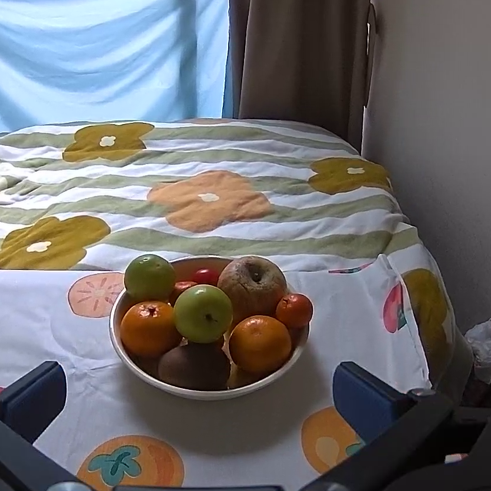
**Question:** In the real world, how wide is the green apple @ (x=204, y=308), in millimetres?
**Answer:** roughly 51 millimetres

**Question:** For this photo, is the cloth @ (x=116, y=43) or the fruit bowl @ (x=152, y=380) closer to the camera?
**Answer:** The fruit bowl is closest.

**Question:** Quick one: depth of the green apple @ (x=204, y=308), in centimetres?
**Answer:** Roughly 37.8 centimetres from the viewpoint.

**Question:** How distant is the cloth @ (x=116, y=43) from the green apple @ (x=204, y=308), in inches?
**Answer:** About 57.9 inches apart.

